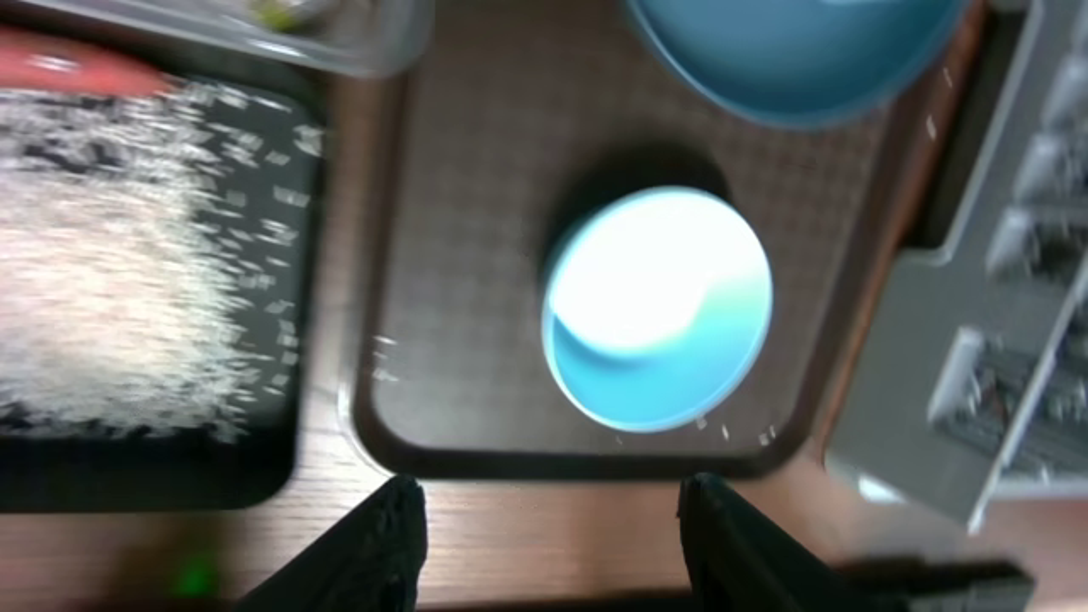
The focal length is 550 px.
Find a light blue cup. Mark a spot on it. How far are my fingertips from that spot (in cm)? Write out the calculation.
Where the fingertips would meet: pixel (542, 502), depth ~ 9.5 cm
Light blue cup: pixel (655, 320), depth ~ 31.2 cm
Forward = object depth - fingertip depth = 31.2 - 9.5 = 21.7 cm
Right of the fingertips ~ 6.1 cm
Down from the fingertips ~ -2.6 cm
Total distance = sqrt(forward**2 + right**2 + down**2) = sqrt(21.7**2 + 6.1**2 + (-2.6)**2) = 22.7 cm
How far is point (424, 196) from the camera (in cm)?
26.0
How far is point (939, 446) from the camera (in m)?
0.33
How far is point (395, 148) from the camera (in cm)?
25.0
